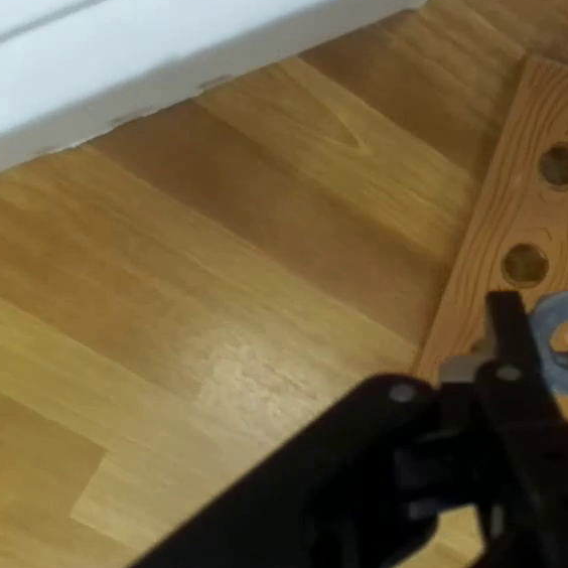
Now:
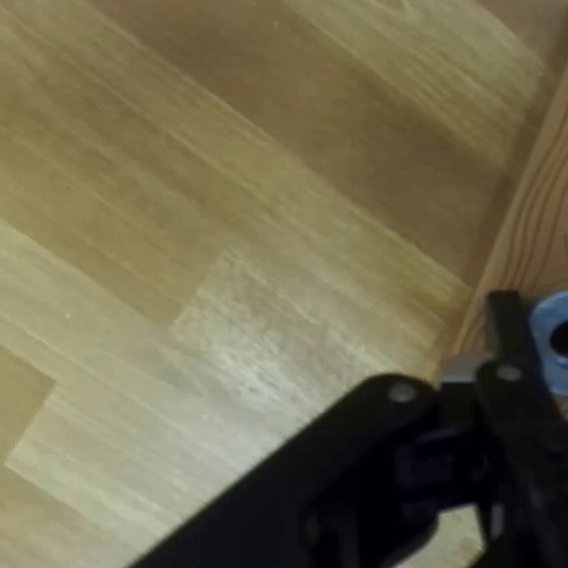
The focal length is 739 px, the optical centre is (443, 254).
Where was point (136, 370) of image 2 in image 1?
[169, 435]
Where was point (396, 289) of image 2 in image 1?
[369, 358]
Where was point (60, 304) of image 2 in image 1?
[106, 390]
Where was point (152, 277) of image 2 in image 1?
[176, 364]
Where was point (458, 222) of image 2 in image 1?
[414, 303]
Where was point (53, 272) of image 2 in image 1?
[98, 366]
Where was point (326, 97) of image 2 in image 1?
[303, 217]
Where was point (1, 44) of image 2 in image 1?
[45, 196]
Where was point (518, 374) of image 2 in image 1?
on the gripper
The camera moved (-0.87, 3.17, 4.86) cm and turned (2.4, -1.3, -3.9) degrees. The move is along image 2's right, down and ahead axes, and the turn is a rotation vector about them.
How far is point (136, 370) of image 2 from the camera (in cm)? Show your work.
Match in image 1: (169, 435)
Lens distortion: small
With the camera's turn undone = (169, 435) rotated by (-2.4, 1.3, 3.9) degrees = (172, 448)
Parallax in y = 448 - 370 = 78 px
Pixels from centre = 448 - 254 = 194 px
Depth = (focal length * move down - pixels from centre * move ahead) / parallax = (739 * 3.17 - 194 * 4.86) / 78 = (2342.63 - 942.84) / 78 = 1399.79 / 78 = 17.9 cm
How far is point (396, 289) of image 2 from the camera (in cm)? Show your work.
Match in image 1: (369, 358)
Lens distortion: small
With the camera's turn undone = (369, 358) rotated by (-2.4, 1.3, 3.9) degrees = (377, 385)
Parallax in y = 385 - 289 = 96 px
Pixels from centre = 385 - 254 = 131 px
Depth = (focal length * move down - pixels from centre * move ahead) / parallax = (739 * 3.17 - 131 * 4.86) / 96 = (2342.63 - 636.66) / 96 = 1705.97 / 96 = 17.8 cm
